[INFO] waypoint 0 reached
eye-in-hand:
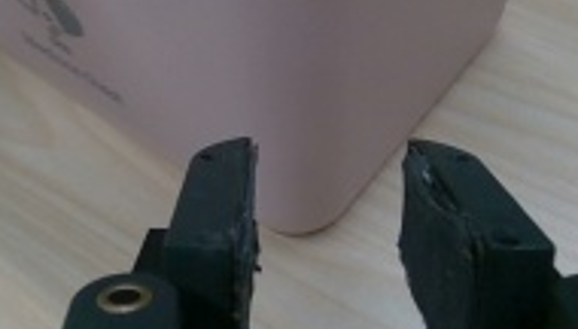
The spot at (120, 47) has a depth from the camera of 7.8 inches.
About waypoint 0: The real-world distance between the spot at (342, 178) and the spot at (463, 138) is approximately 2.5 inches.
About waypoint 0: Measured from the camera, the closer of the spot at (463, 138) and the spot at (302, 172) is the spot at (302, 172).
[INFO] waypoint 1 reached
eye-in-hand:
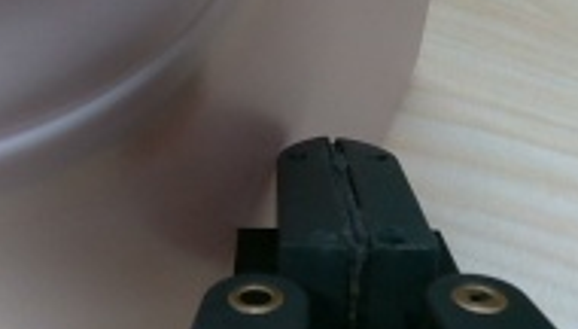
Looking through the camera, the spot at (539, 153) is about 7.9 inches away.
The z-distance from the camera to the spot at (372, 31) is 5.7 inches.
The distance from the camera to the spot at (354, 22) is 4.9 inches.
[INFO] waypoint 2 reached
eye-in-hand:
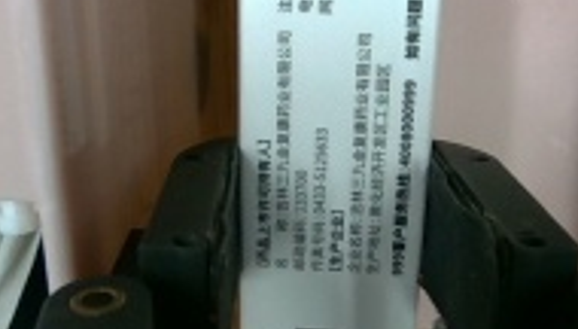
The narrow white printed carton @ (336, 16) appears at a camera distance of 3.2 inches.
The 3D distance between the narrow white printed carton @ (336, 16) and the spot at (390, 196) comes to 1.0 inches.
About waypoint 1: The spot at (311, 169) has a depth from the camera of 4.1 inches.
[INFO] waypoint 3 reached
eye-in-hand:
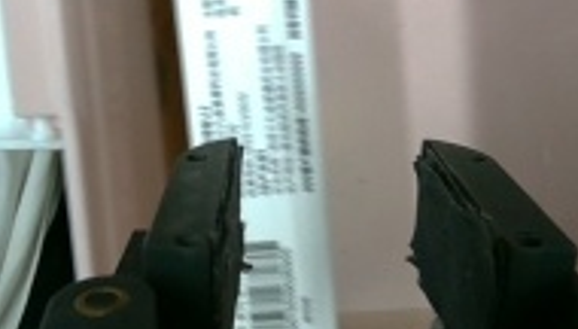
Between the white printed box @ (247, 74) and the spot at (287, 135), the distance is 0.6 inches.
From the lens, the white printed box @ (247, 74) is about 5.6 inches away.
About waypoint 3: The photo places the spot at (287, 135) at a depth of 5.7 inches.
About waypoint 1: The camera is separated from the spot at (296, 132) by 4.8 inches.
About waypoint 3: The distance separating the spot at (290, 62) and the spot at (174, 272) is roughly 3.1 inches.
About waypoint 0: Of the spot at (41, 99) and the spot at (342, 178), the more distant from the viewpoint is the spot at (41, 99).
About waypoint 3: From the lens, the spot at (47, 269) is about 12.1 inches away.
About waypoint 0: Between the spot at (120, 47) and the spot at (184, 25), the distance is 1.6 inches.
